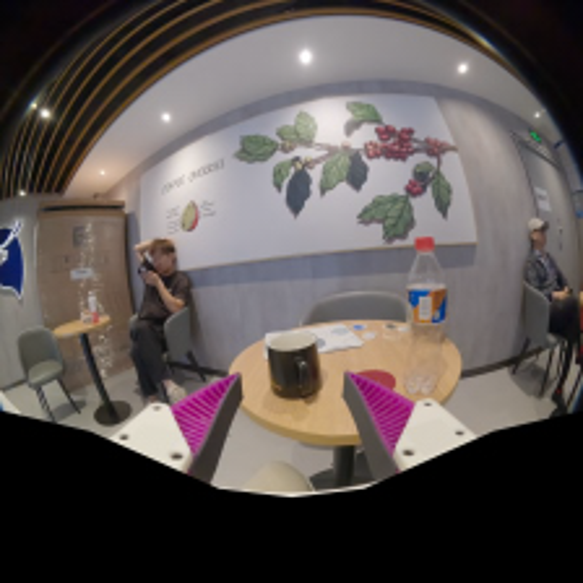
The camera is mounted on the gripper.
(1) Is the person @ 160,308 at a shallower depth than the short black cup @ 292,365?
Solution: no
(2) Is point 238,245 more in the foreground than the round table @ 313,417?
Solution: no
(3) How far off is point 160,191 from whoever took this picture? (in meters)
Solution: 1.86
